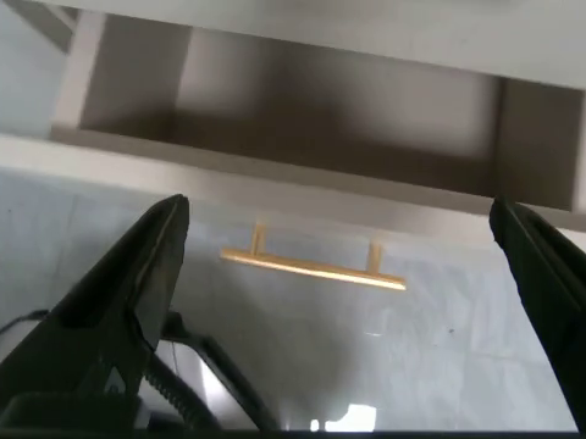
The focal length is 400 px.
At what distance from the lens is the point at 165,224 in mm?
111

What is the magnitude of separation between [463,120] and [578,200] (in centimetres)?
16.5

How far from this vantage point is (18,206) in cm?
79.3

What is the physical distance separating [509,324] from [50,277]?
0.852 meters

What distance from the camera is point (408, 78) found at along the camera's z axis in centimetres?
37.5

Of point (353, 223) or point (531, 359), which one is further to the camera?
point (531, 359)

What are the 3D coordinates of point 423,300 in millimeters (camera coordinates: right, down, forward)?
(232, 145, 699)

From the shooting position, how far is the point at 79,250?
30.69 inches

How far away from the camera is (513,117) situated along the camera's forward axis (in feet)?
1.055

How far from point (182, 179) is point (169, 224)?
12.9 cm

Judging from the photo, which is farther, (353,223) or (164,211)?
(353,223)

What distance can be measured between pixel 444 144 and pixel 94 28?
0.299 meters

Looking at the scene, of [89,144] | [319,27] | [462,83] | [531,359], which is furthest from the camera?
[531,359]

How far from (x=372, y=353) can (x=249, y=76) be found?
0.529 m

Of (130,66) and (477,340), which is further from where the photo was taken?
(477,340)

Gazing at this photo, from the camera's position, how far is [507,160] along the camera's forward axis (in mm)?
325

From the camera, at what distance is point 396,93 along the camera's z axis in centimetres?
37.6

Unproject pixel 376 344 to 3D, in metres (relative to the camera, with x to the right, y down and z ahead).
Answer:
(0.151, 0.224, 0.708)

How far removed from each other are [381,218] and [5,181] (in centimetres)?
85.5

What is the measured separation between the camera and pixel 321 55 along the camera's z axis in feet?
1.265

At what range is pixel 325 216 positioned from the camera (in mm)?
226

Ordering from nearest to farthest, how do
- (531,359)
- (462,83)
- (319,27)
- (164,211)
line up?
(164,211)
(319,27)
(462,83)
(531,359)

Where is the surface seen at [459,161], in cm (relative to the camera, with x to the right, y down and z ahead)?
(15.7, -5.5, 36.7)
